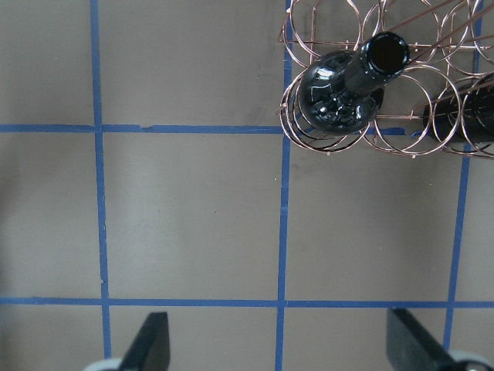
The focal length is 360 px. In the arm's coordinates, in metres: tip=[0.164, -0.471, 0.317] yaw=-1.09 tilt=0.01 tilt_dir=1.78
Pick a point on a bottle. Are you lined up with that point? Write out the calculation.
Bottle: pixel (340, 94)
Spot straight below the gripper: (260, 207)
Gap right in the image ≈ 0.061 m
Gap up in the image ≈ 0.116 m
Image right, in the arm's axes = (cos(yaw), sin(yaw)) = (cos(-1.09), sin(-1.09)) = (0.462, -0.887)
Image up, in the arm's axes = (-sin(yaw), cos(yaw)) = (0.887, 0.462)
Move = gap right × image right + gap up × image up = 0.061 × (0.462, -0.887) + 0.116 × (0.887, 0.462) = (0.131, -0.001) m
Goal = tip + move = (0.164, -0.471) + (0.131, -0.001) = (0.295, -0.472) m
Distance to move = √(0.131² + (-0.001)²) = 0.131 m
Lined up (within 0.02 m)? 0.131 ≥ 0.02, so no
